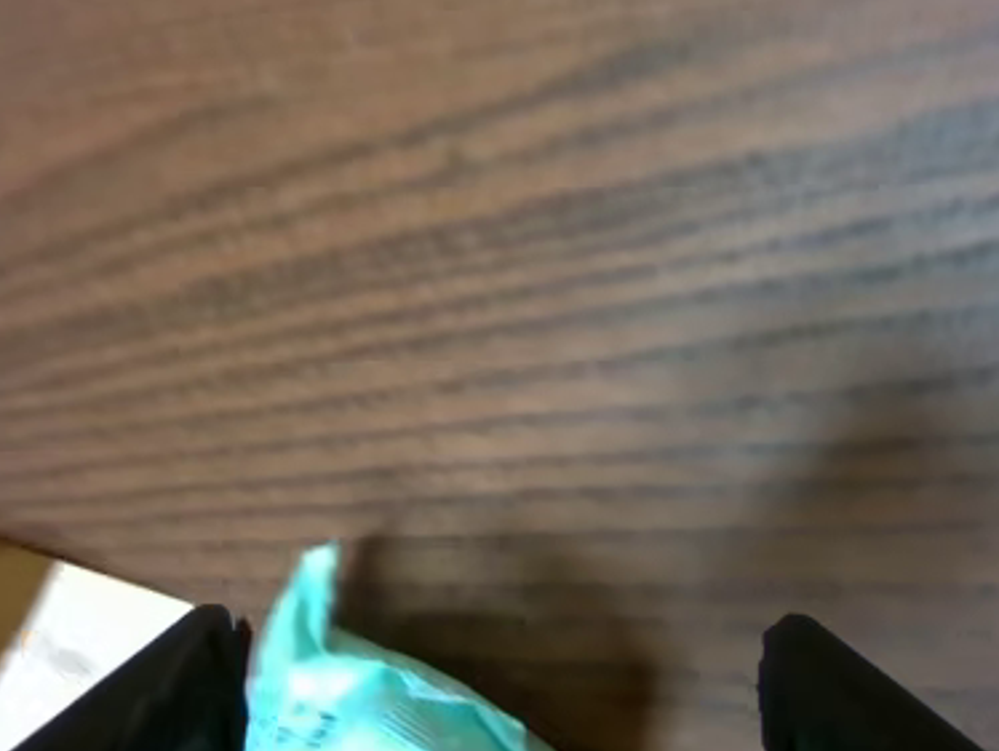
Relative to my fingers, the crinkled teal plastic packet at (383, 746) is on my left.
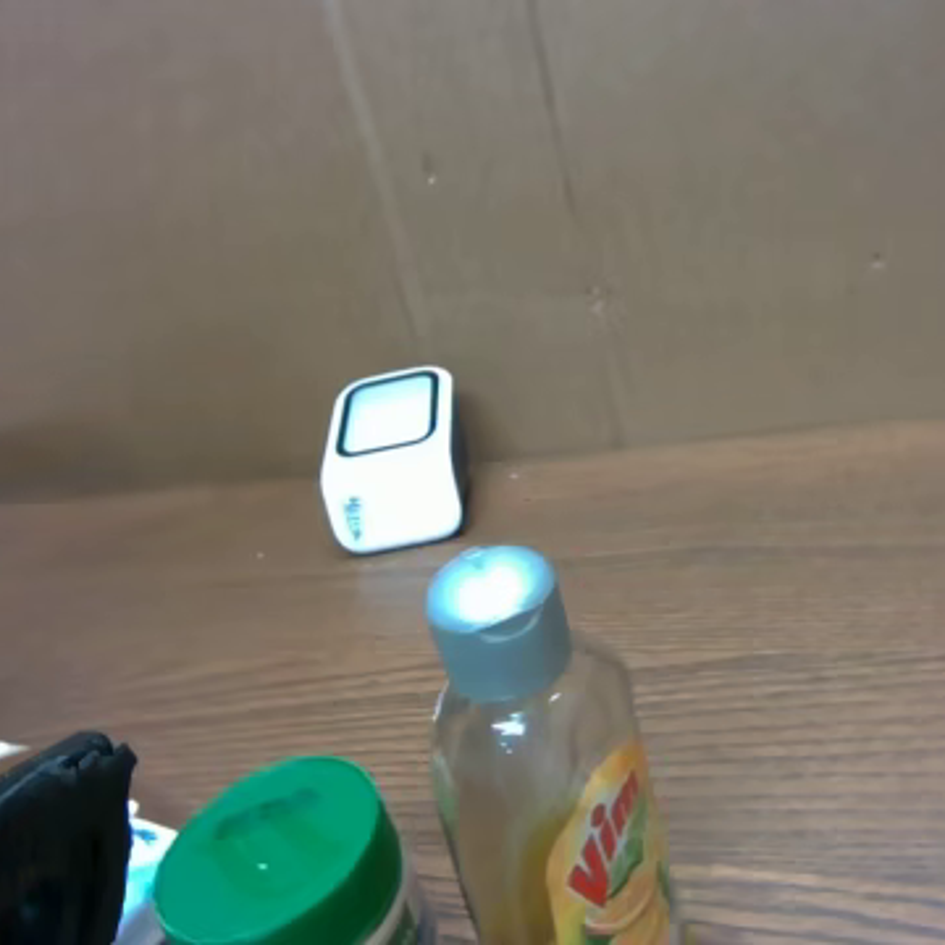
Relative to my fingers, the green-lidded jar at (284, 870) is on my left.
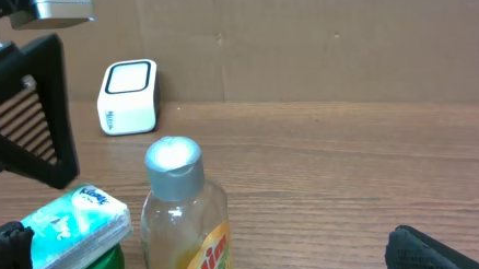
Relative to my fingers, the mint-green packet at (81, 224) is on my left.
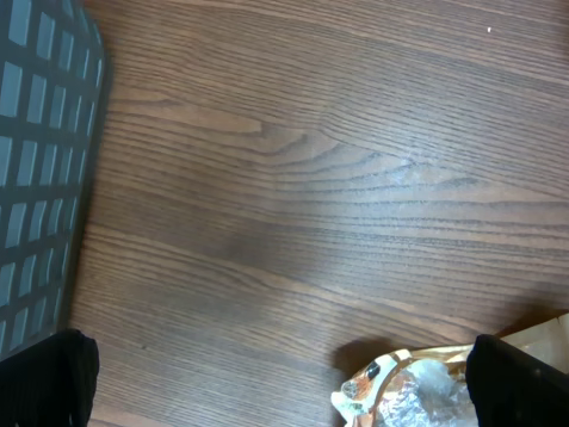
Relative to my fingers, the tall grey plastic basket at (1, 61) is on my left.
